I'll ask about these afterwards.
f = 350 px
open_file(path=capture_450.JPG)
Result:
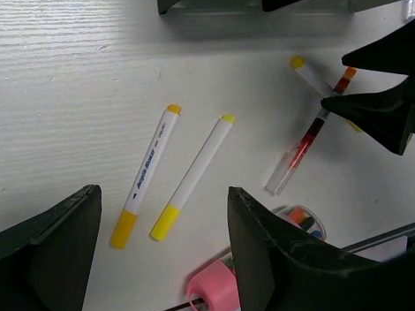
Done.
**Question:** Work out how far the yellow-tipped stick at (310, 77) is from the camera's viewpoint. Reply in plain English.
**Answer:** Its depth is about 34.6 cm.

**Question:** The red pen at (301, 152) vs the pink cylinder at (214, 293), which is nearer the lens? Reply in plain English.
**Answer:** The pink cylinder is nearer the lens.

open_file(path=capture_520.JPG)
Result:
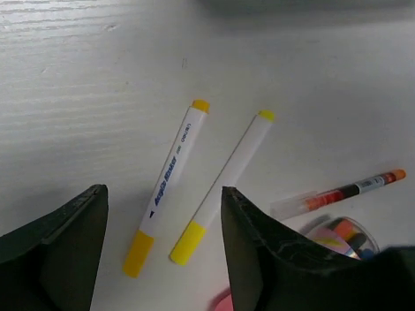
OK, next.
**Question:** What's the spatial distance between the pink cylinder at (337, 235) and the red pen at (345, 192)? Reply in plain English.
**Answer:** Close to 4.6 cm.

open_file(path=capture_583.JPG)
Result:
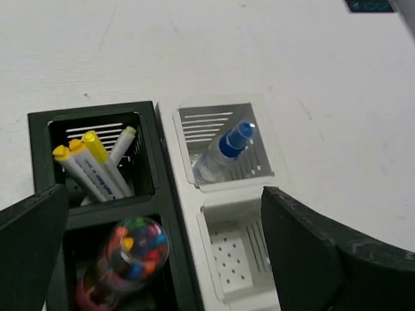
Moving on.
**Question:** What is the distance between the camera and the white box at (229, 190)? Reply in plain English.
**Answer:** About 29.9 cm from the camera.

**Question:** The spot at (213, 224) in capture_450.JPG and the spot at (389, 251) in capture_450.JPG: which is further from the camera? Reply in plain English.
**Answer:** That's the spot at (389, 251) in capture_450.JPG.

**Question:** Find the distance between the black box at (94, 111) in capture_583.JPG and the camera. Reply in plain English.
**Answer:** The black box at (94, 111) in capture_583.JPG sits about 29.0 cm away.

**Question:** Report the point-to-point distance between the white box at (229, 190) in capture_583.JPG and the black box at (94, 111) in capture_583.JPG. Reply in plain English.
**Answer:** Around 13.4 cm, point to point.

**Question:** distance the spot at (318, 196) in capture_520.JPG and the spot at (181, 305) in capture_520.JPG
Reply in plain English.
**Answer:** That's roughly 13.8 cm.

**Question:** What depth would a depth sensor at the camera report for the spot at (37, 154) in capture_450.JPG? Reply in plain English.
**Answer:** Approximately 23.7 cm.

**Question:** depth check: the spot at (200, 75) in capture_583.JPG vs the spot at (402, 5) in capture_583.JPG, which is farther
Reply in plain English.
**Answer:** the spot at (402, 5) in capture_583.JPG

